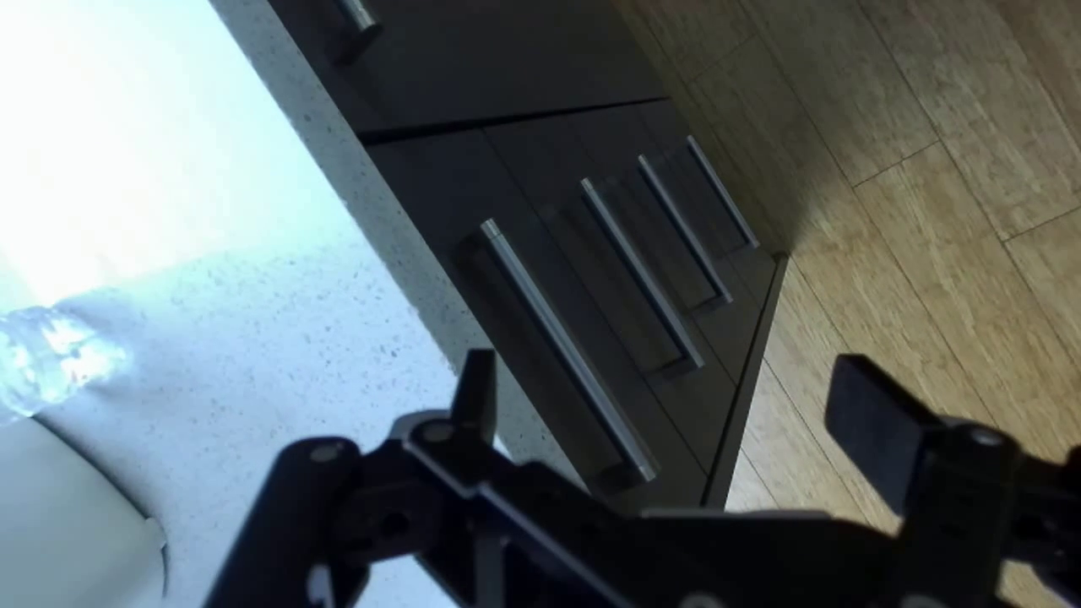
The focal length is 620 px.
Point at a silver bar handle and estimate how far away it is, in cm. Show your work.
Pixel: (688, 361)
Edge pixels: (585, 179), (688, 371)
Size in the image = √((688 − 585)² + (371 − 179)²) = 218 px
True size ≈ 16.9 cm
Distance from the camera = focal length × true size / size in the image = 620 × 16.9 / 218 = 48.1 cm
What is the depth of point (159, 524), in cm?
44.0
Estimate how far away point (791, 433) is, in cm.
119.9
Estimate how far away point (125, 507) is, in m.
0.437
